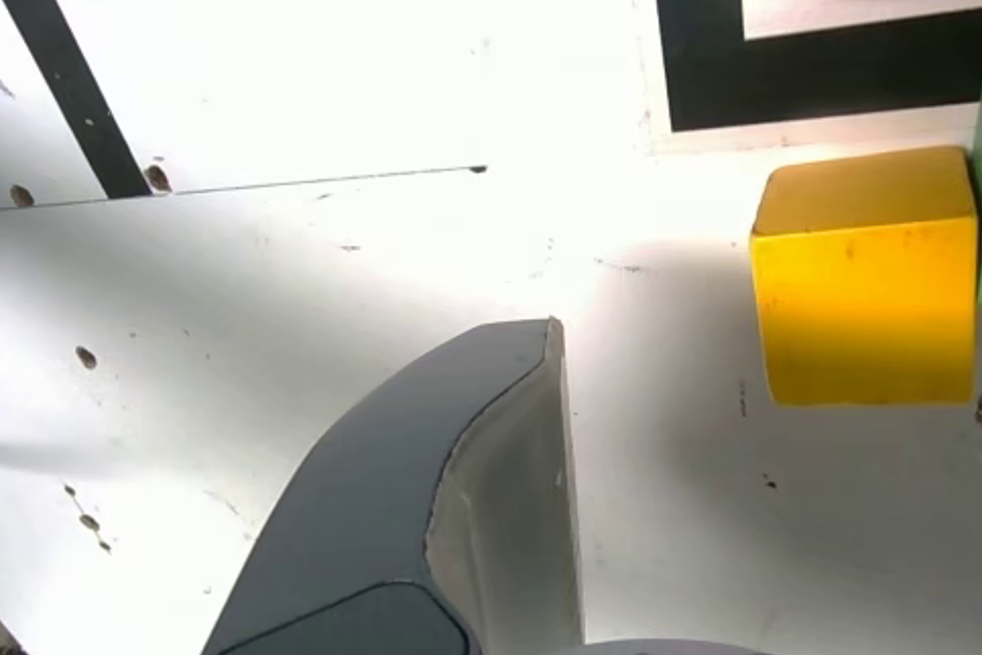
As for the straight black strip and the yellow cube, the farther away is the straight black strip.
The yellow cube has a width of 4.0 cm.
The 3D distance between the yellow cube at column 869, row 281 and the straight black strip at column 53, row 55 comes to 23.8 cm.
